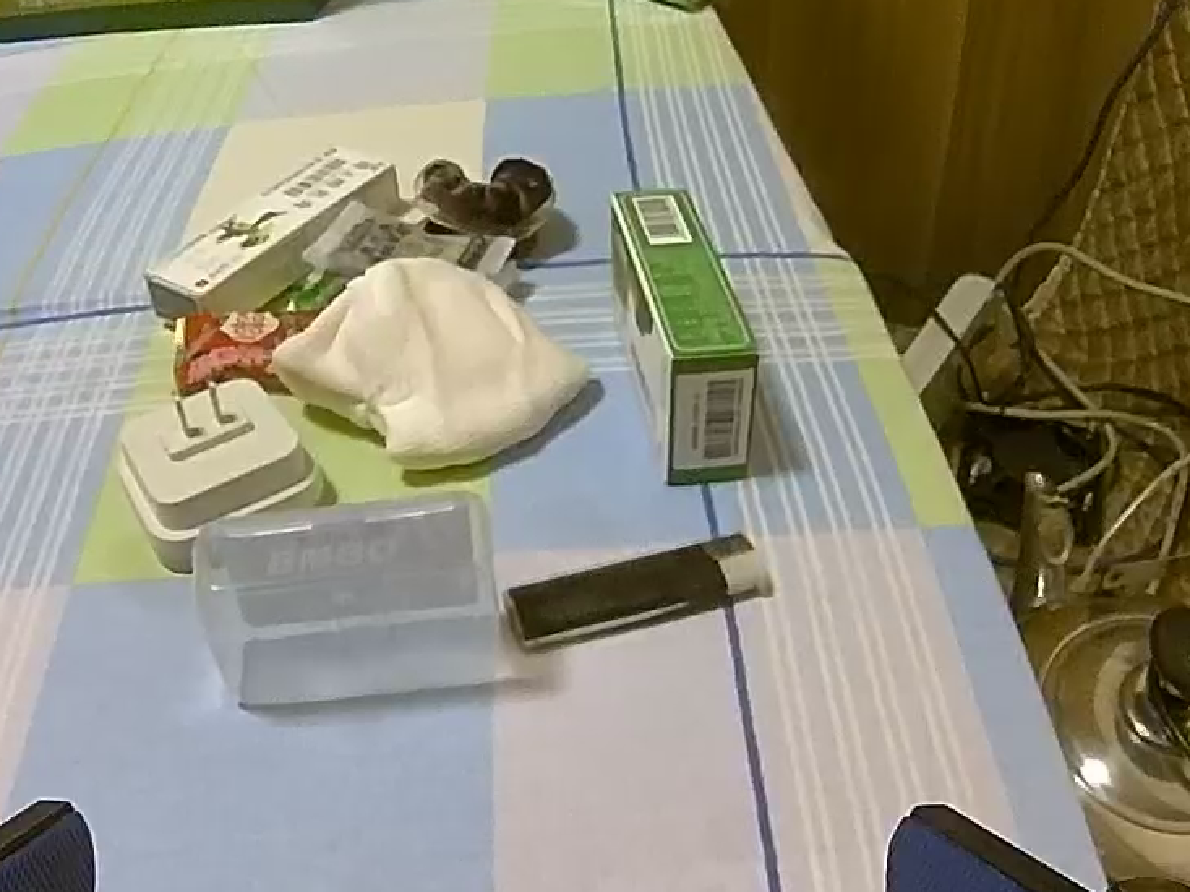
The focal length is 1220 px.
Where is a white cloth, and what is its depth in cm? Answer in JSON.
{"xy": [417, 349], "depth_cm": 43.5}
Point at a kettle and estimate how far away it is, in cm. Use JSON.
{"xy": [1174, 716], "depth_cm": 49.2}
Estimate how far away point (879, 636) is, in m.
0.373
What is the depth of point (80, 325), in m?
0.536
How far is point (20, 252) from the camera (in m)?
0.586
